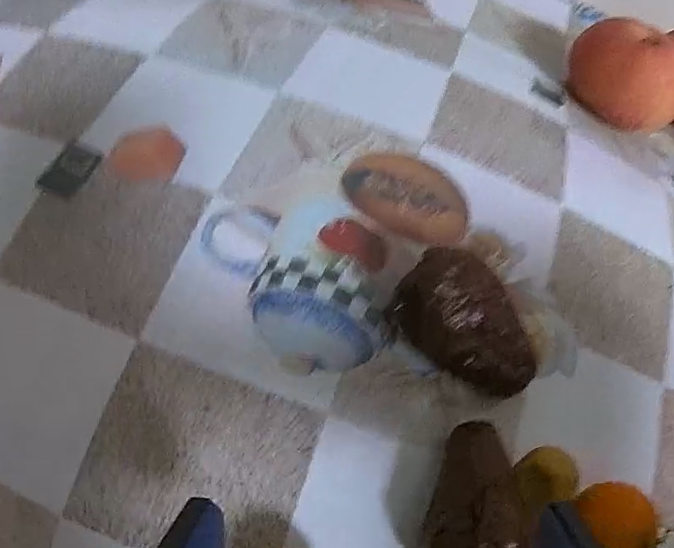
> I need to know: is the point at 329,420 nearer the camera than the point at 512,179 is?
yes
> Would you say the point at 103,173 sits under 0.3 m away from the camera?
yes
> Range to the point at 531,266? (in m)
~0.203 m
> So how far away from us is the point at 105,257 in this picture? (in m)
~0.173 m
